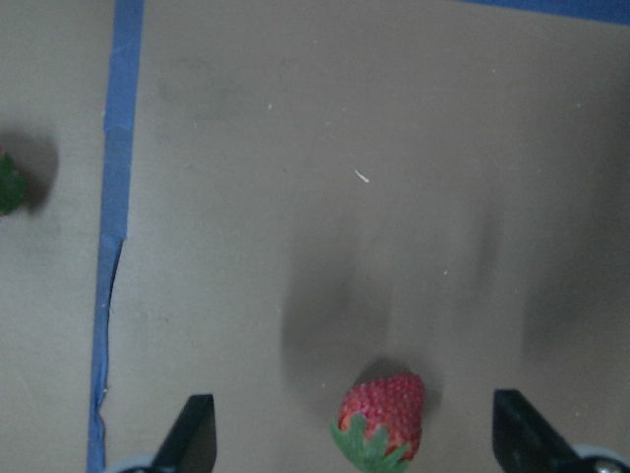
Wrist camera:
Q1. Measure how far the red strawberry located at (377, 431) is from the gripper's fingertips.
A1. 13 millimeters.

